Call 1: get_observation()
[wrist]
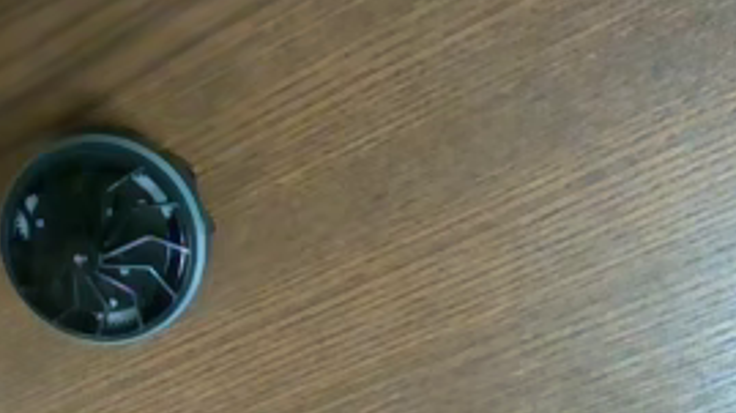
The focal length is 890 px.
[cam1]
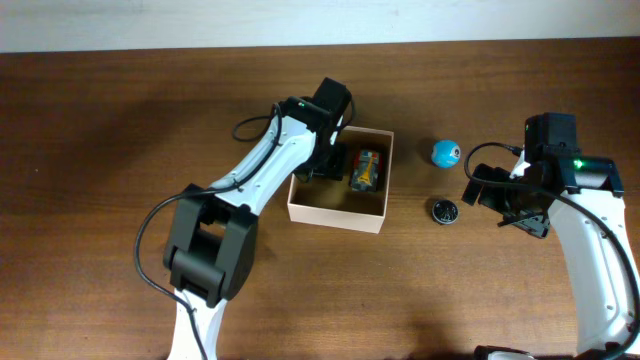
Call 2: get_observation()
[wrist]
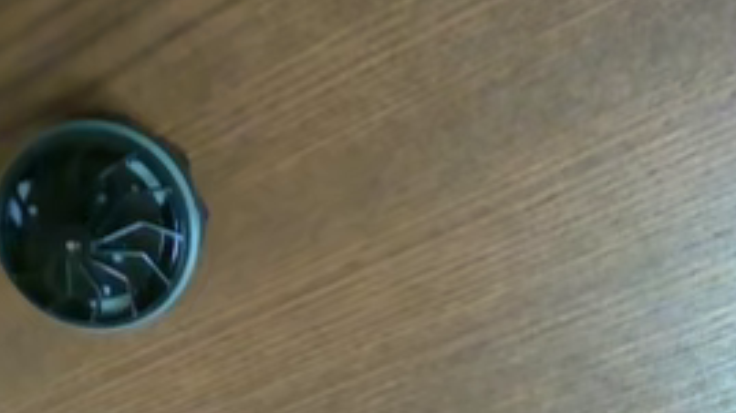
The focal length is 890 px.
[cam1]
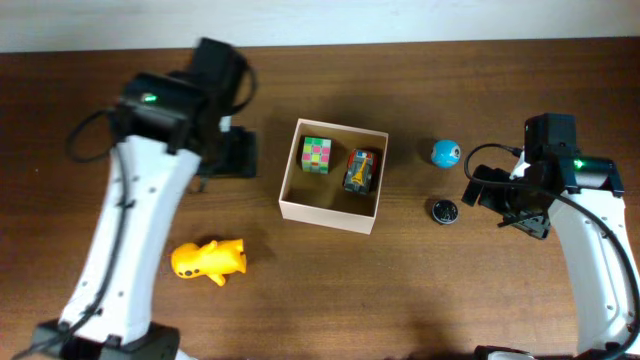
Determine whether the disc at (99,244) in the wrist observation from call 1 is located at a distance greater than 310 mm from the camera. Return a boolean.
False
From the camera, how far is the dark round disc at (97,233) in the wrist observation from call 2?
I'd say 209 mm.
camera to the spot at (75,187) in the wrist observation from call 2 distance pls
About 208 mm from the camera.
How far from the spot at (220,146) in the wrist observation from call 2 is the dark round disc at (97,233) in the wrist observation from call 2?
It comes to 41 mm.
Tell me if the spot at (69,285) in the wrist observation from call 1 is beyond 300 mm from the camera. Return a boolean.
False
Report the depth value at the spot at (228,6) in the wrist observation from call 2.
The spot at (228,6) in the wrist observation from call 2 sits about 224 mm away.
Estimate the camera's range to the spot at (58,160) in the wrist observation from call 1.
208 mm.
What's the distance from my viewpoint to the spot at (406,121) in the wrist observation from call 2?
The depth is 229 mm.
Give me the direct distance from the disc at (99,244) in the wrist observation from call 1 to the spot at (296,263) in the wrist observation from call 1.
I'd say 53 mm.
